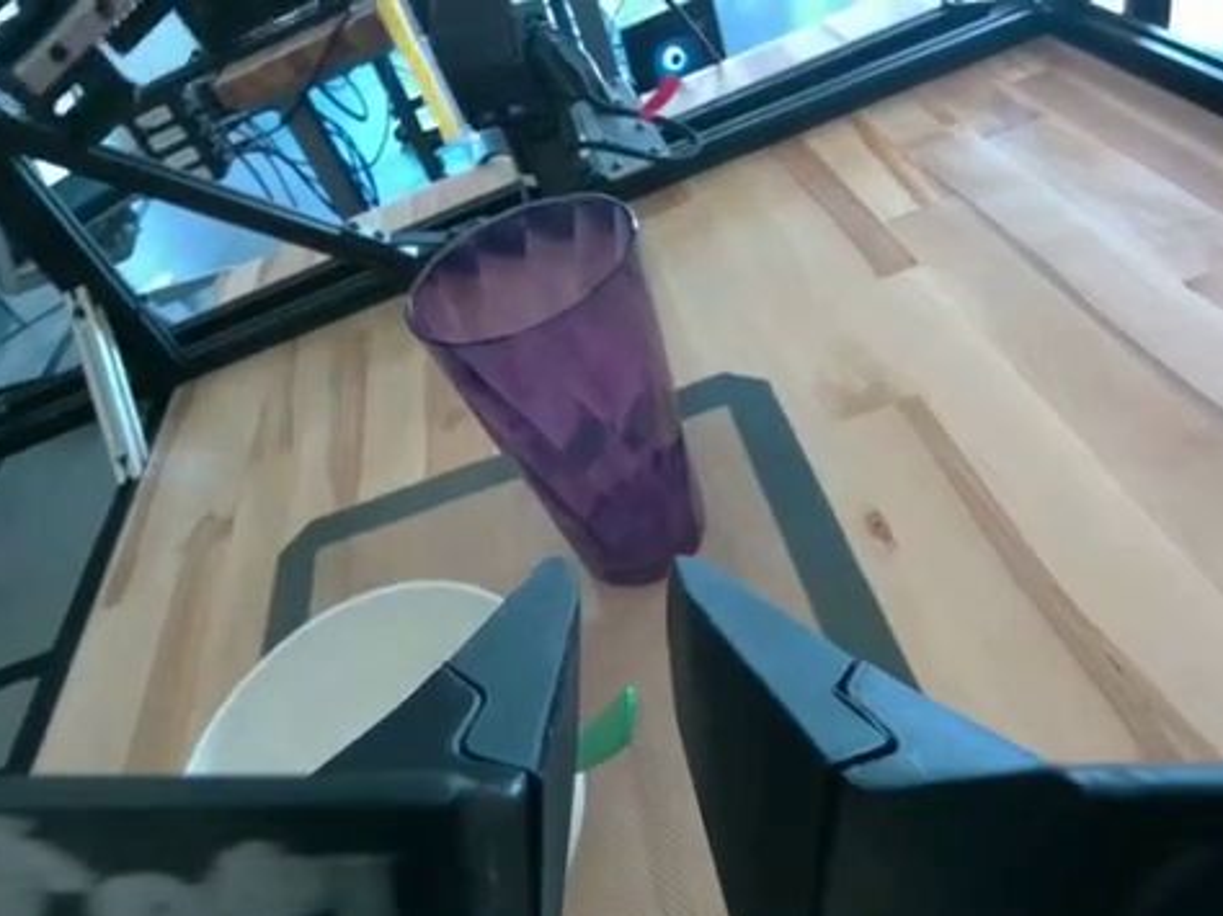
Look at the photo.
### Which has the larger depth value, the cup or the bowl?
bowl

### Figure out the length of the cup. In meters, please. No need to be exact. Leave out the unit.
0.16

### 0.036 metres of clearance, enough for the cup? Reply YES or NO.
NO

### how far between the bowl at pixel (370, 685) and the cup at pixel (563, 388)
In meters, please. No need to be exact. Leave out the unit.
0.15

